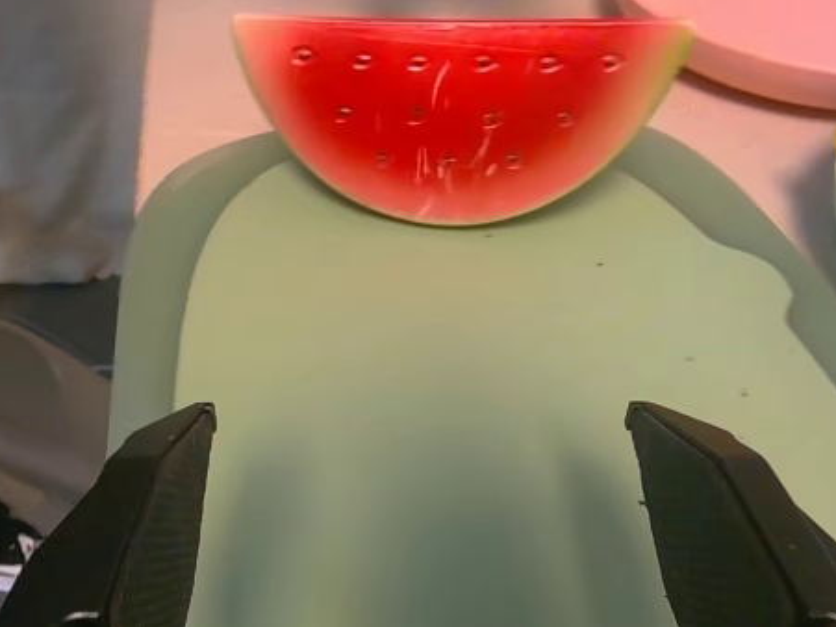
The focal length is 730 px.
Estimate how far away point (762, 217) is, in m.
0.252
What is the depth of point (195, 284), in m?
0.233
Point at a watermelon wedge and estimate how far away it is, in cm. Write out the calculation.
Location: (434, 121)
Edge pixels: (272, 119), (642, 124)
Size in pixels = √((642 - 272)² + (124 - 119)²) = 370 px
Physical size ≈ 11.5 cm
Depth = focal length × physical size / size in pixels = 730 × 11.5 / 370 = 22.7 cm
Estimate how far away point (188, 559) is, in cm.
11.1
